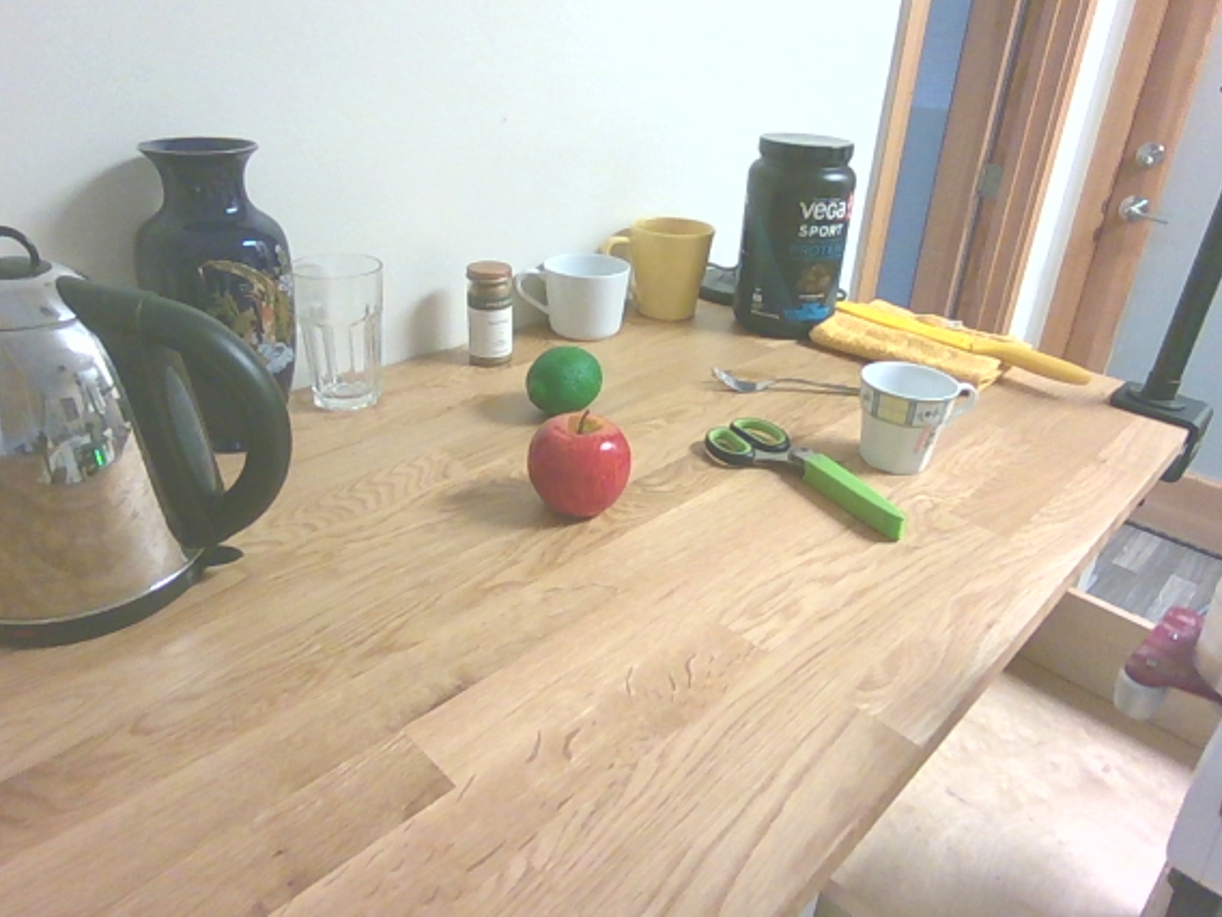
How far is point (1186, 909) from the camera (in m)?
0.492
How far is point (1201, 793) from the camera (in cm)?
43.3
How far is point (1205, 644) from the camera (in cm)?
48.3
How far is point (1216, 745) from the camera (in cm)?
43.9
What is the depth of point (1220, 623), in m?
0.470
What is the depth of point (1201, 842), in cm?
43.4
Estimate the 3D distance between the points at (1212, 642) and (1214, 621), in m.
0.012
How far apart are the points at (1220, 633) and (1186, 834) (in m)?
0.109
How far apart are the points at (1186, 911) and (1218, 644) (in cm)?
16.4
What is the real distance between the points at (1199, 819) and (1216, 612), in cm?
11.2
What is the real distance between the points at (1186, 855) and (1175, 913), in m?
0.095
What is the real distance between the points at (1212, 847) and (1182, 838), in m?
0.013
